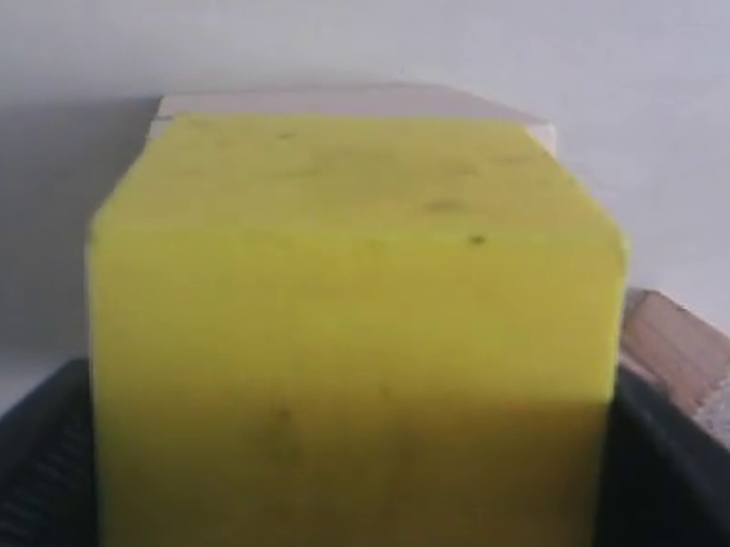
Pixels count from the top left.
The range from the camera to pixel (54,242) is 24.5 cm.
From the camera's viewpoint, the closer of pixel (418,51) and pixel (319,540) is pixel (319,540).
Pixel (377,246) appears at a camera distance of 9.7 cm.
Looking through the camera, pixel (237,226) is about 9.6 cm away.
